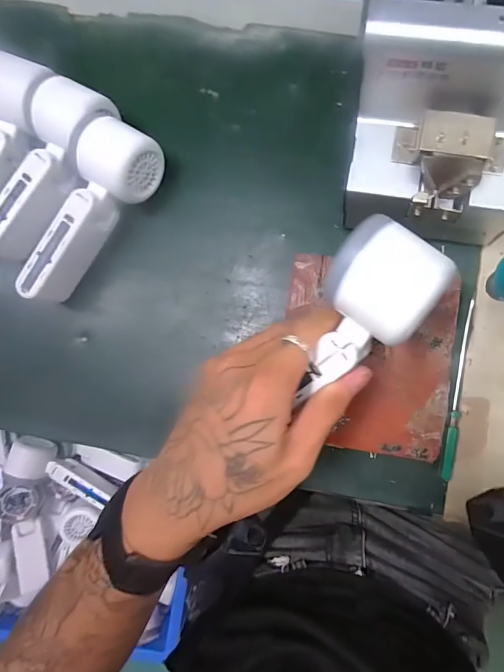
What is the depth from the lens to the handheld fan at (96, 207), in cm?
33.9
